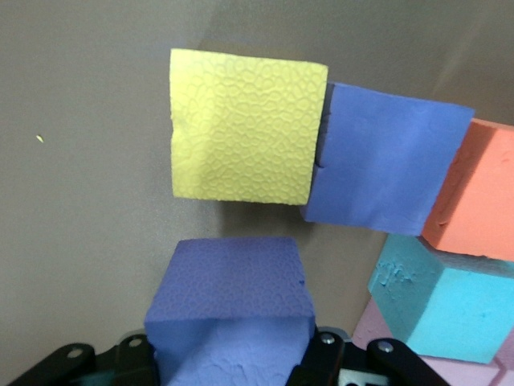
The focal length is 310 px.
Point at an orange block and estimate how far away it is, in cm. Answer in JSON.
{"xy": [473, 193], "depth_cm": 13.9}
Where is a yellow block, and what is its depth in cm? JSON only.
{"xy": [245, 133], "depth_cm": 12.2}
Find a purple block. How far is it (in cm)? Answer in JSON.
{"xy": [229, 305], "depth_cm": 11.6}
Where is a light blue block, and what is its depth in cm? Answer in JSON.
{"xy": [438, 301], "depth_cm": 16.4}
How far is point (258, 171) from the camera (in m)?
0.128
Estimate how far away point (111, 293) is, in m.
0.229
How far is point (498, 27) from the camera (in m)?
0.167
